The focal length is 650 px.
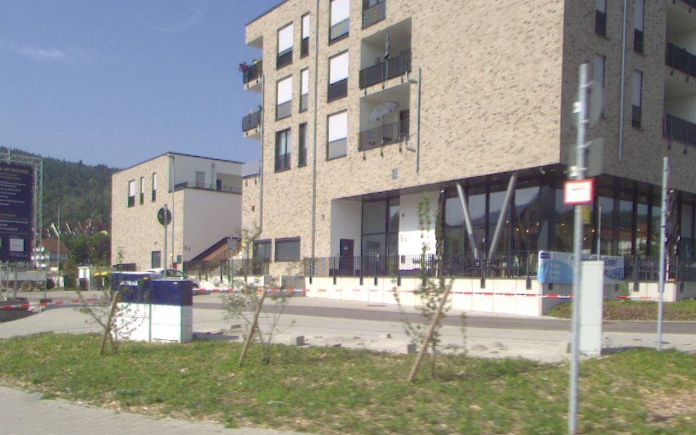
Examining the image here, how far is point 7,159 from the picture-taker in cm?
2128

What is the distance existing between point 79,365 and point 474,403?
20.8ft

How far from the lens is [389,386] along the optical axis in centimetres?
746

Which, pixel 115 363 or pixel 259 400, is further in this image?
pixel 115 363

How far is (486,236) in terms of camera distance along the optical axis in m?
29.9

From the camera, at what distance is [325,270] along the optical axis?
36.6 m

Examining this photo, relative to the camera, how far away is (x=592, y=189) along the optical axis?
5.78 m

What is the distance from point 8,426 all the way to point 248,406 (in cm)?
228

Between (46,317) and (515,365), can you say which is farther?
(46,317)

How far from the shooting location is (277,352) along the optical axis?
10448mm

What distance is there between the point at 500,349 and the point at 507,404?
4.35 metres

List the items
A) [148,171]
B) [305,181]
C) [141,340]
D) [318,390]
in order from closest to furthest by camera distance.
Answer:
[318,390], [141,340], [305,181], [148,171]

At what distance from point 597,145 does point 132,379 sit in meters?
6.09

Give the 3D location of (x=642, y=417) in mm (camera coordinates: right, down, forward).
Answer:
(3004, 1947, 6386)

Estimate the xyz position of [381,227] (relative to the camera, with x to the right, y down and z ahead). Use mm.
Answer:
(2003, 598, 38824)

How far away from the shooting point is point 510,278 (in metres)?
23.6

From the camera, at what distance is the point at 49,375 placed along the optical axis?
28.6 ft

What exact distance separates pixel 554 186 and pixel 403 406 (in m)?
22.8

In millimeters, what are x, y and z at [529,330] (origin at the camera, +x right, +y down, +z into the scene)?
(4565, 2728, 16050)

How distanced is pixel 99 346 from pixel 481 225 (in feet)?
70.6

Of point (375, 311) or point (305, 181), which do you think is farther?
point (305, 181)

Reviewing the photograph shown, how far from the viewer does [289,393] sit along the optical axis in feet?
23.2

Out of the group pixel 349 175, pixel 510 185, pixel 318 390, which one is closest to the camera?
pixel 318 390
